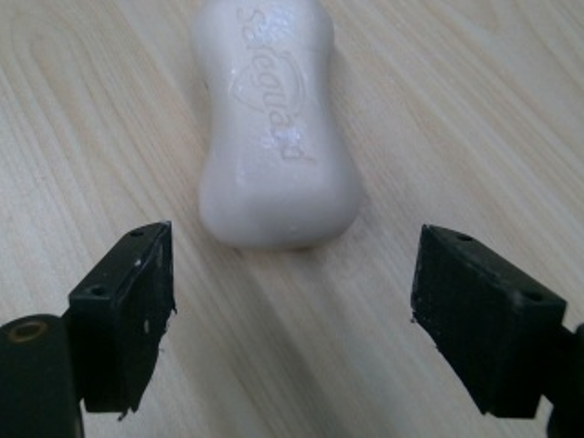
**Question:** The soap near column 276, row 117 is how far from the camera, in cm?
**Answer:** about 12.0cm

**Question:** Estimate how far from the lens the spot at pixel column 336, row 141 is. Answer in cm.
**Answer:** about 12.4cm

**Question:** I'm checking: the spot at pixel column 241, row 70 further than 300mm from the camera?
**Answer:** no

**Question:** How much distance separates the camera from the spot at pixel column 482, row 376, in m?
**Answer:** about 0.075m

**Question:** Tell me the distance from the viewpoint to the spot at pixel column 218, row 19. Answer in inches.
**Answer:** about 5.1in

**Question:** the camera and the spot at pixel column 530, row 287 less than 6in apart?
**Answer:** yes

